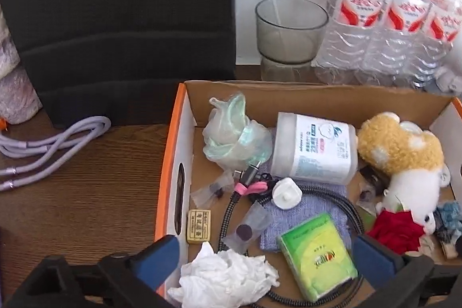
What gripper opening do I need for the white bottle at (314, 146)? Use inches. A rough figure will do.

It measures about 3 in.

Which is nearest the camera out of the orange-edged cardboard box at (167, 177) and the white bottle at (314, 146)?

The orange-edged cardboard box, I think.

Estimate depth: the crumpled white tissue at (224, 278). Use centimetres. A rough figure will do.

21 cm from the camera.

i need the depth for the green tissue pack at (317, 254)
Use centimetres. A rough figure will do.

Close to 24 cm.

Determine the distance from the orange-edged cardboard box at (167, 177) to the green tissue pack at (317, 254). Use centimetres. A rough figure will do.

Roughly 14 cm.

